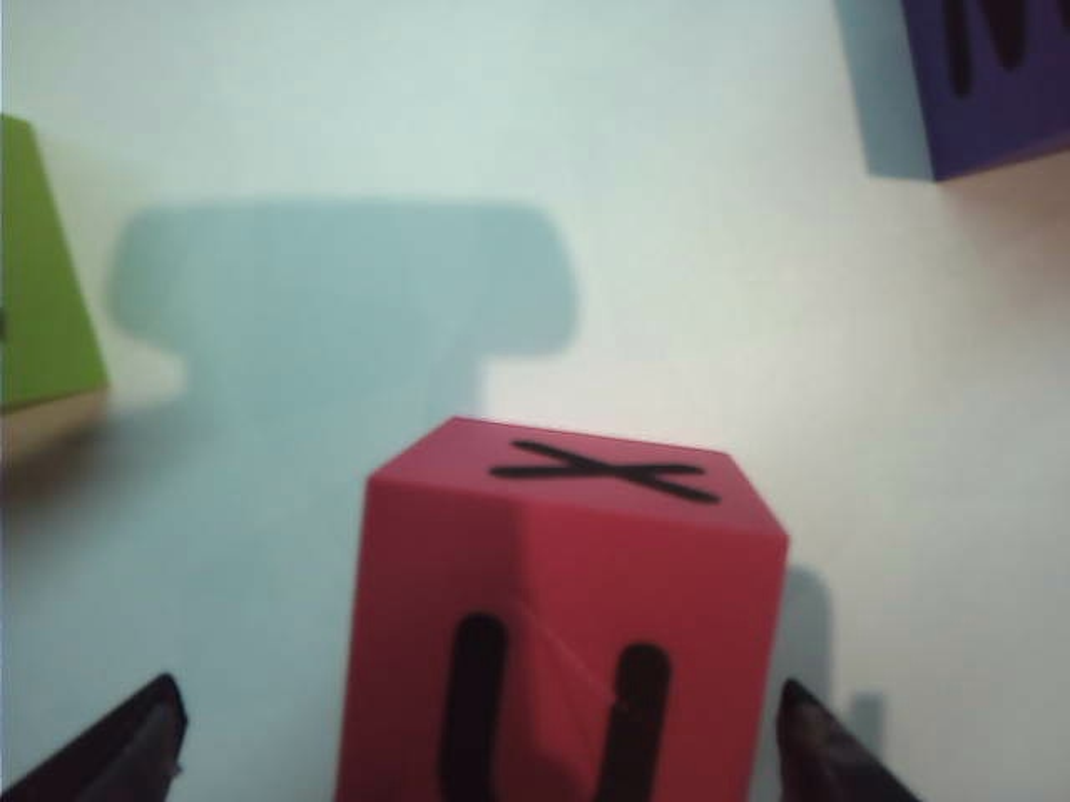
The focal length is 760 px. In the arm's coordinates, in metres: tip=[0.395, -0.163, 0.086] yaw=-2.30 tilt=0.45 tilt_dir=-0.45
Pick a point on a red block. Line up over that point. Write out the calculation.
Red block: at (559, 617)
Spot straight below the gripper: (475, 707)
Offset right in the image ≈ 0.011 m
Offset up in the image ≈ 0.014 m
Image right, in the arm's axes = (cos(yaw), sin(yaw)) = (cos(-2.30), sin(-2.30)) = (-0.666, -0.746)
Image up, in the arm's axes = (-sin(yaw), cos(yaw)) = (0.746, -0.666)
Move = offset right × image right + offset up × image up = 0.011 × (-0.666, -0.746) + 0.014 × (0.746, -0.666) = (0.003, -0.018) m
Target = tip + move = (0.395, -0.163) + (0.003, -0.018) = (0.398, -0.181) m
Length of the move = √(0.003² + (-0.018)²) = 0.018 m
Lined up before moving (within 0.02 m)? 0.018 < 0.02, so yes
